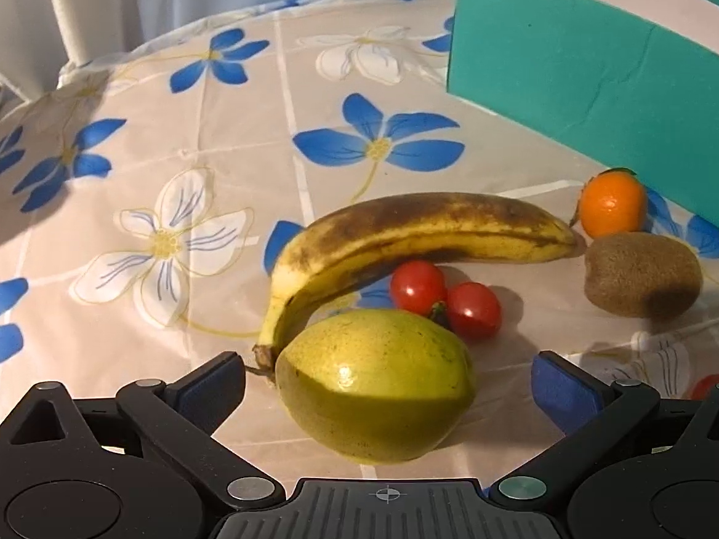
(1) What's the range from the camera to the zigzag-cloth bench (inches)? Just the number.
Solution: can't see any zigzag-cloth bench
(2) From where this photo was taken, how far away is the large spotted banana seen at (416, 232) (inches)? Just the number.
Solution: 8.5
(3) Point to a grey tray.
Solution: not in view
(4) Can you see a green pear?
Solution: yes
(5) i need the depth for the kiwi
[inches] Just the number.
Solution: 7.8
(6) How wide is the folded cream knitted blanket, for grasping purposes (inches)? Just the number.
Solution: not visible
